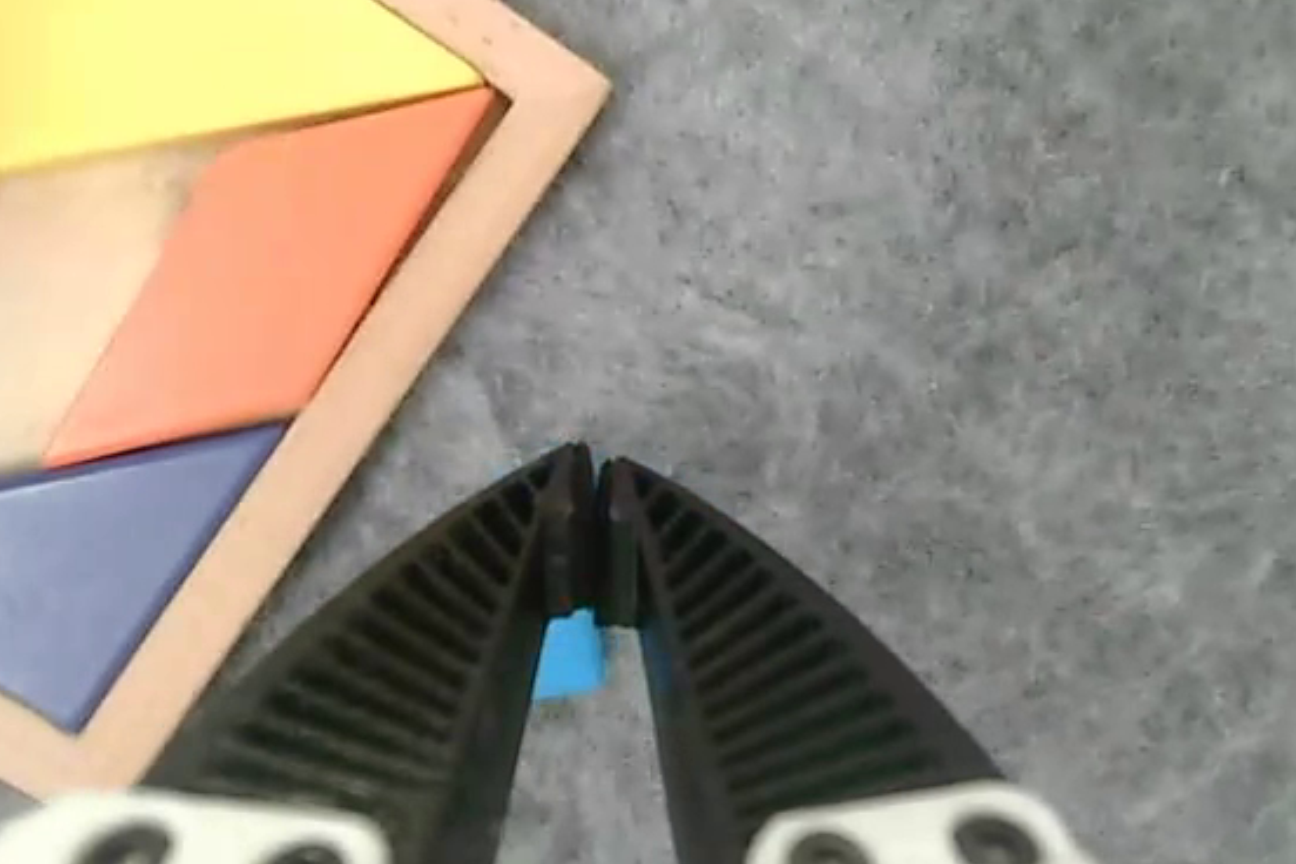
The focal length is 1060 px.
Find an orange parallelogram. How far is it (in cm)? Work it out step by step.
Position in the image: (254, 304)
Edge pixels: (177, 216), (354, 331)
Size in pixels = sqrt((354 - 177)^2 + (331 - 216)^2) = 211 px
Real size ≈ 2.8 cm
Distance = focal length * real size / size in pixels = 1060 * 2.8 / 211 = 14.1 cm
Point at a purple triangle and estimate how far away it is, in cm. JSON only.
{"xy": [66, 562], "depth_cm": 14.3}
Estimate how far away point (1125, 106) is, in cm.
16.7
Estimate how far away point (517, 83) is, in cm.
14.8
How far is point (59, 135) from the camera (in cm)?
13.8
